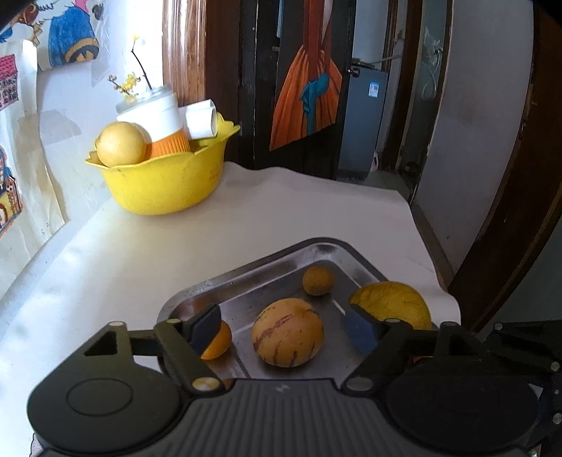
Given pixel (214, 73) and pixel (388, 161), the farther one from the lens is pixel (388, 161).
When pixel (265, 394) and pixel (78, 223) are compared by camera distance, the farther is pixel (78, 223).
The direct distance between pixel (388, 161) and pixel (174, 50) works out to 218.6 cm.
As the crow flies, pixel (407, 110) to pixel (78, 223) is 226.8 cm.
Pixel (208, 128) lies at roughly 34.1 cm from the camera.
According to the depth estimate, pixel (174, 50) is 32.8 cm from the camera.
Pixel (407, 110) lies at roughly 184.0 cm from the camera.
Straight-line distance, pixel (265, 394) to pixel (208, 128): 35.4 cm.
